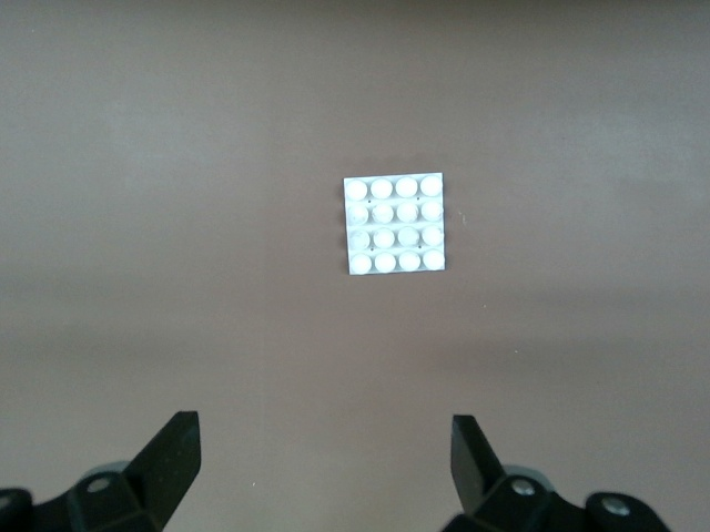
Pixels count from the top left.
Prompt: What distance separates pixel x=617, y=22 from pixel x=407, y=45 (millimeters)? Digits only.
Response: 263

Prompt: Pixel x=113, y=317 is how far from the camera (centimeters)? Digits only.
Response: 59.1

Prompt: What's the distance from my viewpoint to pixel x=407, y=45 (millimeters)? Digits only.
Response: 539

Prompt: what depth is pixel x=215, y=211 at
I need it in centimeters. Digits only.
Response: 57.0

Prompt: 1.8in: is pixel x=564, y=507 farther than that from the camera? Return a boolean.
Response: True

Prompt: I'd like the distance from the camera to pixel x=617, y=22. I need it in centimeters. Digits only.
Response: 53.2

